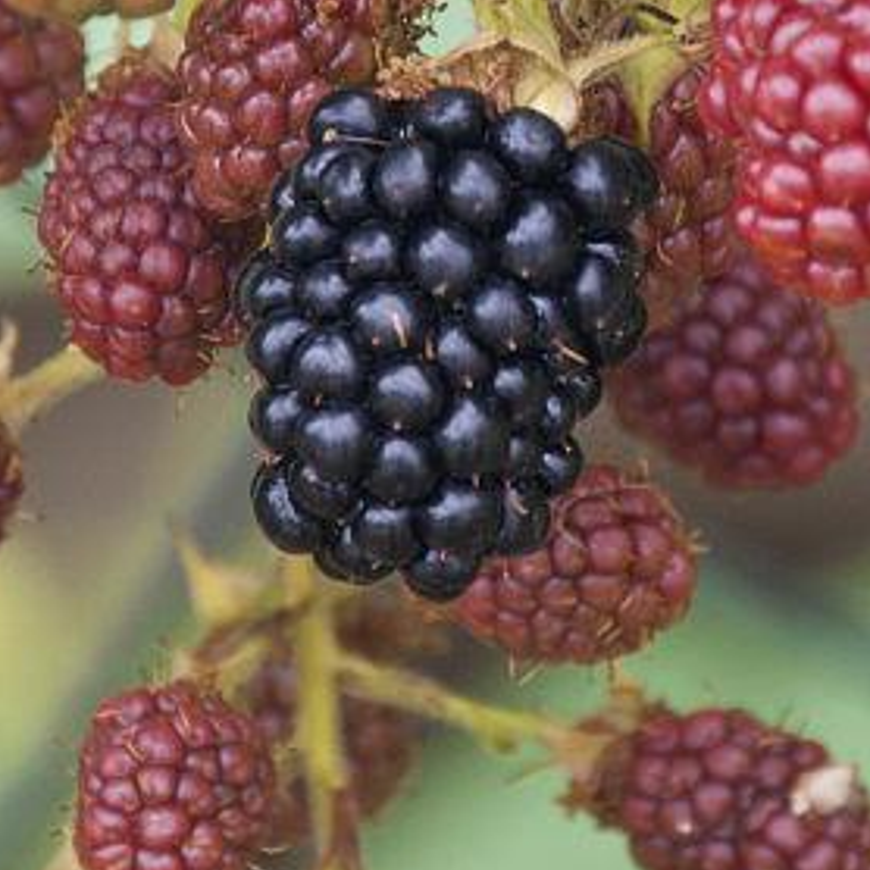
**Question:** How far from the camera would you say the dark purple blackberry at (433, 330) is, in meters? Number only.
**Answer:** 0.261

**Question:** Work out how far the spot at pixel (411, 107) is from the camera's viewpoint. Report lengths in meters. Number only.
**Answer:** 0.269

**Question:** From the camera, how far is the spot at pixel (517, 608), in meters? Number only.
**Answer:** 0.282

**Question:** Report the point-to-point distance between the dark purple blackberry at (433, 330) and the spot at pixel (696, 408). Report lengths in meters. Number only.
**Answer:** 0.040

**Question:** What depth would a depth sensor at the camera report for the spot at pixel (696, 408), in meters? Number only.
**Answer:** 0.298

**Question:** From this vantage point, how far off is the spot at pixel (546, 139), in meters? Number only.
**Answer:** 0.268

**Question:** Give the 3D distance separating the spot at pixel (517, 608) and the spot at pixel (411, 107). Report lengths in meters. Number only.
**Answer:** 0.030

